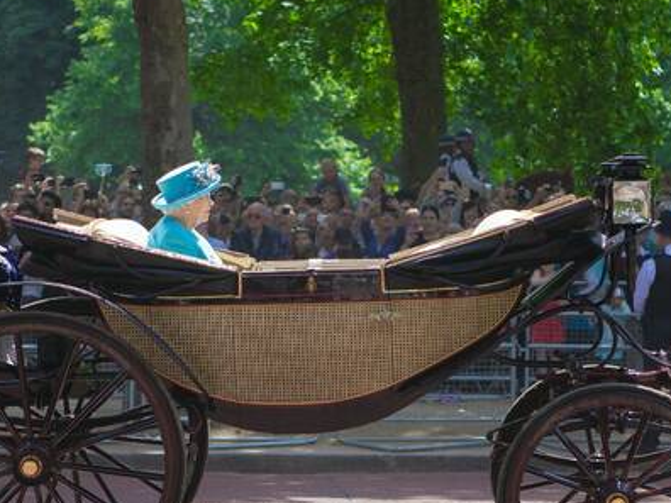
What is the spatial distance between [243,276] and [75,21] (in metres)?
50.1

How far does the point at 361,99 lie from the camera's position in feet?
115

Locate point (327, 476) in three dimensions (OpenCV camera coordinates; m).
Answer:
(-0.05, 1.59, 13.82)

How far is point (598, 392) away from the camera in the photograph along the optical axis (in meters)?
7.36

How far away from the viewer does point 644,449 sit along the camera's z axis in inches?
510

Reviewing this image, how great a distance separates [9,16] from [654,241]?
145 feet

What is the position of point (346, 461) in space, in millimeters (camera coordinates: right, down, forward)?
(80, 1527, 14209)

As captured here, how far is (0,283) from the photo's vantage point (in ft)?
25.7

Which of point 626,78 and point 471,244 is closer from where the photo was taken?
point 471,244

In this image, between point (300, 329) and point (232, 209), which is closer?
point (300, 329)

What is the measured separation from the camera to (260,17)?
3225 cm

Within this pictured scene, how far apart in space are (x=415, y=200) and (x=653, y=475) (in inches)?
539

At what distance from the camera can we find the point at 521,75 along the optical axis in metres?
31.4

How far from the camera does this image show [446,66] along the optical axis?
31.8 meters

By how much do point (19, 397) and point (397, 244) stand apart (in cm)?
1064

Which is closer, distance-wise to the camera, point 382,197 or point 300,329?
point 300,329

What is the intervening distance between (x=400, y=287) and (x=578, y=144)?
23.5m

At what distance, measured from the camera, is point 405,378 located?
25.5ft

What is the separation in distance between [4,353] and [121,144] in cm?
4658

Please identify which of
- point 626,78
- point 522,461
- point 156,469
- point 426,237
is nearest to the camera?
point 522,461

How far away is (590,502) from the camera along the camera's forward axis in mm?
7522

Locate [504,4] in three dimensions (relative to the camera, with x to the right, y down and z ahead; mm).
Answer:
(2570, -3772, 29876)

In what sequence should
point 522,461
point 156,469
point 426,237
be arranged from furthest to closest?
point 426,237 → point 156,469 → point 522,461
